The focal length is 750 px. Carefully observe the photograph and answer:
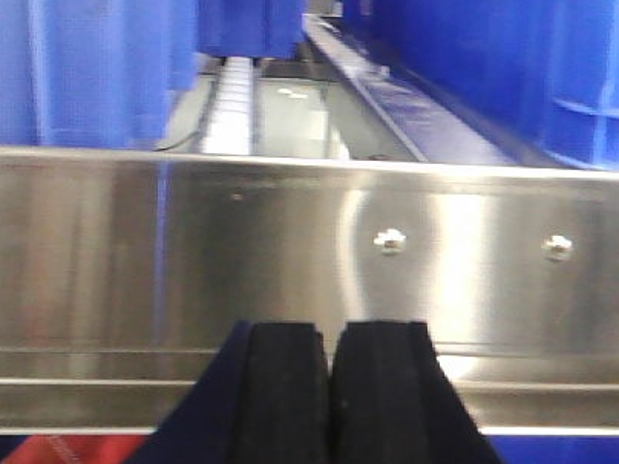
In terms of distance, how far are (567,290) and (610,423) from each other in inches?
2.20

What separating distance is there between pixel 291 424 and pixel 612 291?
21.1 cm

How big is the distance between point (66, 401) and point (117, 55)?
0.120 meters

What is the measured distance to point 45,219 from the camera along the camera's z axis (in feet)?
0.799

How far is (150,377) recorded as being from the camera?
26.4cm

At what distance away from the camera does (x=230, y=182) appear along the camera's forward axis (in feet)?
0.804

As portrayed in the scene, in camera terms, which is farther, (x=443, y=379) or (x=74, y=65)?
(x=74, y=65)

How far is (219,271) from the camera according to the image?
0.253m

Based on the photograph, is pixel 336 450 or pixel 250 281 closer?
pixel 336 450

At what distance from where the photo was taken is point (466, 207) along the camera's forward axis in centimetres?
25.8

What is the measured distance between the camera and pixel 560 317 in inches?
10.64

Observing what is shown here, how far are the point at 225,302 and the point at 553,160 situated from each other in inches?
6.79

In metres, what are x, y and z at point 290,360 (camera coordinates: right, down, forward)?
(-0.003, 0.017, 0.102)

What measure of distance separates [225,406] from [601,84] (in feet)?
0.856

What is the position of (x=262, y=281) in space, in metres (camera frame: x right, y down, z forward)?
(-0.016, 0.016, 0.256)

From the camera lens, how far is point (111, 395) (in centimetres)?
26.6

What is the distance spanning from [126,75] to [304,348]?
19.4cm

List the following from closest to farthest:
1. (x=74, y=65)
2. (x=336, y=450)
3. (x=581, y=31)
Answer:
(x=336, y=450)
(x=74, y=65)
(x=581, y=31)

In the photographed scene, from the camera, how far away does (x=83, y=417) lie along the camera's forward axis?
0.875 feet

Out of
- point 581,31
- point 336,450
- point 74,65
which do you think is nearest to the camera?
point 336,450

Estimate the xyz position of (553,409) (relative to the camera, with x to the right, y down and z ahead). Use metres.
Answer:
(0.089, 0.064, 0.283)

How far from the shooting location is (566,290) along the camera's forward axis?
0.268 metres

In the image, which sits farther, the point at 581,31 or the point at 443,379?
the point at 581,31
